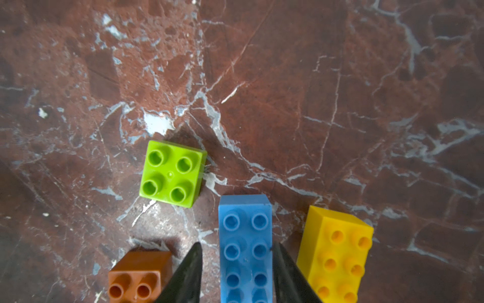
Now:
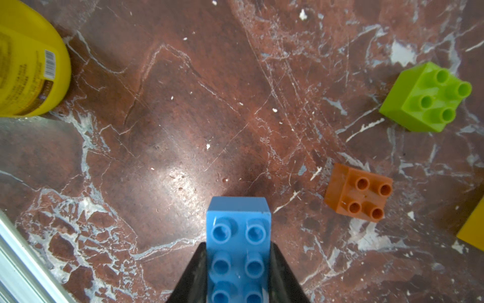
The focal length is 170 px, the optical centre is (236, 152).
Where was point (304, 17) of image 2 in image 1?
[44, 114]
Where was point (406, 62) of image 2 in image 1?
[165, 130]
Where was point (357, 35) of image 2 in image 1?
[104, 118]
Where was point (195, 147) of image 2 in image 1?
out of view
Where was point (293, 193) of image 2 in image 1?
[95, 295]
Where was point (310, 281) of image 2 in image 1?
out of view
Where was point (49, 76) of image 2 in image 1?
out of view
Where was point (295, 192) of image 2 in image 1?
[97, 294]
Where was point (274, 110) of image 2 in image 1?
[45, 214]
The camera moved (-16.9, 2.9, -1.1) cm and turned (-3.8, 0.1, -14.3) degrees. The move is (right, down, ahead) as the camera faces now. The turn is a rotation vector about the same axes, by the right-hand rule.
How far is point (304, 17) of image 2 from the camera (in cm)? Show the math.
In image 1: (44, 114)
Lens distortion: small, but non-square pixels can throw off triangulation
Depth ≈ 12.3 cm
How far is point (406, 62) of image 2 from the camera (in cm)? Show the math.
In image 1: (165, 130)
Lens distortion: small, but non-square pixels can throw off triangulation
Depth ≈ 12.6 cm
